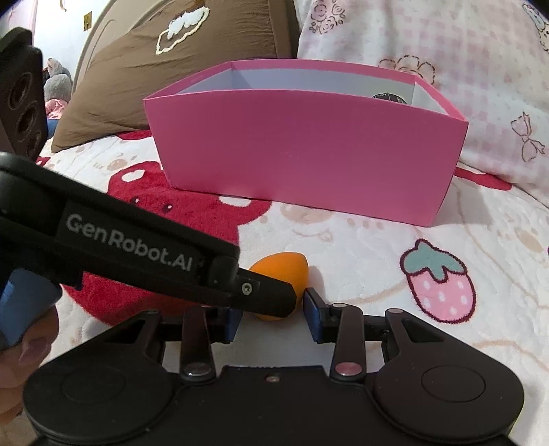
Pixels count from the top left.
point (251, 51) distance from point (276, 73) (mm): 83
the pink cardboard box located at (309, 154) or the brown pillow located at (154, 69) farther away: brown pillow
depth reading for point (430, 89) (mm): 212
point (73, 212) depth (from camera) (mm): 47
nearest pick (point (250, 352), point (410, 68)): point (250, 352)
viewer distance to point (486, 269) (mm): 162
